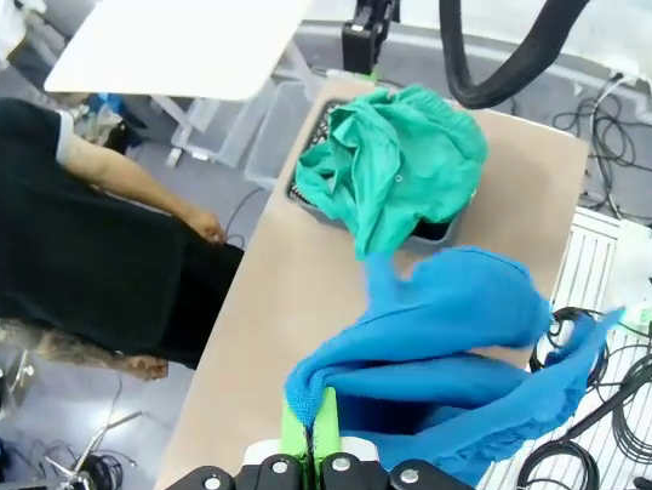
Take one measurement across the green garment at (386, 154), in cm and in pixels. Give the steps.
Real span ≈ 22.6 cm
Endpoints: (343, 105), (444, 221)
Apparent span = √((444 - 343)² + (221 - 105)²) = 154 px
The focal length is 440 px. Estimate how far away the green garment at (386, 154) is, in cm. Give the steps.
Depth = focal length × real span / apparent span = 440 × 22.6 / 154 = 64.6 cm
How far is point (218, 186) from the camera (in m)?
2.11
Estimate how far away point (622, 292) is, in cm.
75.1
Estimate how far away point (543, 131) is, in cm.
75.7
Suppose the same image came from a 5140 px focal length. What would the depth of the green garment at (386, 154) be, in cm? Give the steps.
Depth = focal length × real span / apparent span = 5140 × 22.6 / 154 = 754.3 cm
